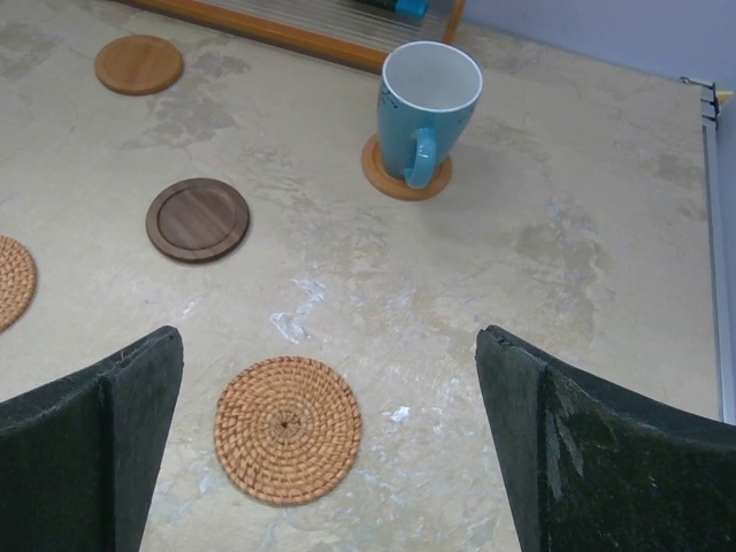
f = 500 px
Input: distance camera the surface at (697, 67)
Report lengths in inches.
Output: Looks like 24.9 in.
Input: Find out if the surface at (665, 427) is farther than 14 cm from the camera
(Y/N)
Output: N
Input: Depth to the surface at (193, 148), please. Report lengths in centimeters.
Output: It's 47.7 cm away.
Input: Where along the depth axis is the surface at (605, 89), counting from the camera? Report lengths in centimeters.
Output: Approximately 60.0 cm.
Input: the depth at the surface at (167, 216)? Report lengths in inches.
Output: I'd estimate 16.9 in.
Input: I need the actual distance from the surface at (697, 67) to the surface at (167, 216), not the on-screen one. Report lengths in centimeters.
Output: Roughly 64.4 cm in a straight line.
